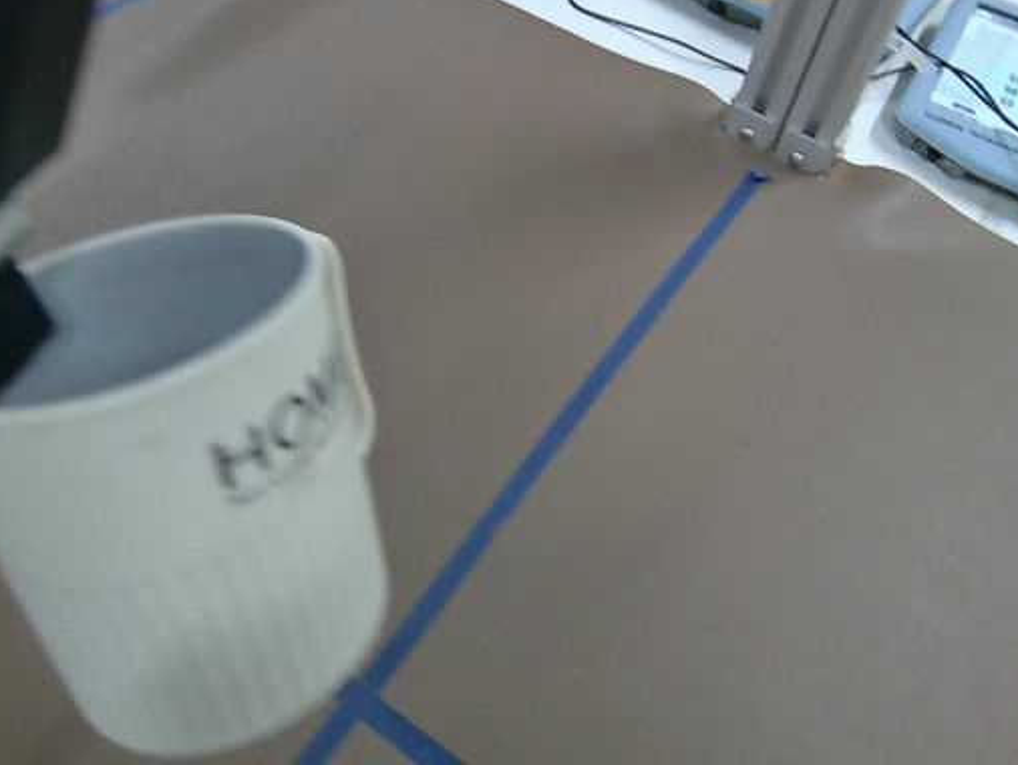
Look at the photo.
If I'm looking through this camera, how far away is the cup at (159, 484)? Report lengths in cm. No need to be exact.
approx. 18 centimetres
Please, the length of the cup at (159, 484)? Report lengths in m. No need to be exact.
approx. 0.12 metres
